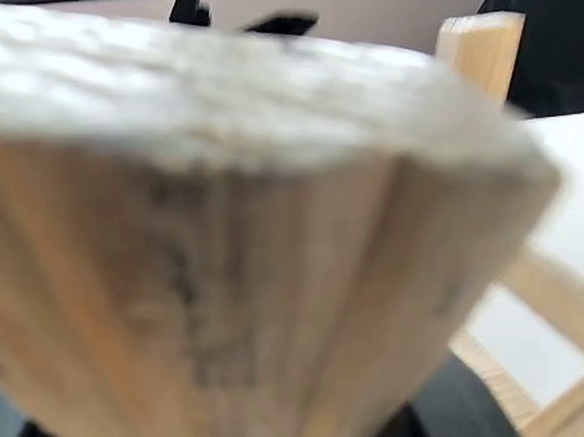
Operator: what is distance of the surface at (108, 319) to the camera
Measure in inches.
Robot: around 1.6 in
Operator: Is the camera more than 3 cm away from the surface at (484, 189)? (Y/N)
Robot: Y
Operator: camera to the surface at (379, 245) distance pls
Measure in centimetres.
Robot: around 4.3 cm
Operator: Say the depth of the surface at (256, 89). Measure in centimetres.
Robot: around 4.5 cm
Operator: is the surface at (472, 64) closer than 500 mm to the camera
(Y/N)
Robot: Y
